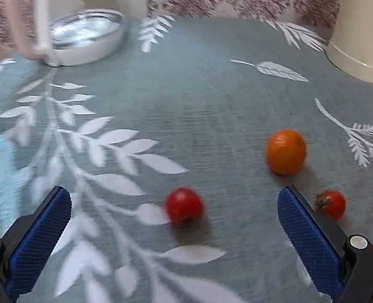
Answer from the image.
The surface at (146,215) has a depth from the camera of 8 in.
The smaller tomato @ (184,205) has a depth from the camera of 7 in.
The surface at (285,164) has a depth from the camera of 8 in.
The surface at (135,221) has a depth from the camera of 8 in.
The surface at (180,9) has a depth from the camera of 19 in.
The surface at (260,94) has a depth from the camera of 12 in.
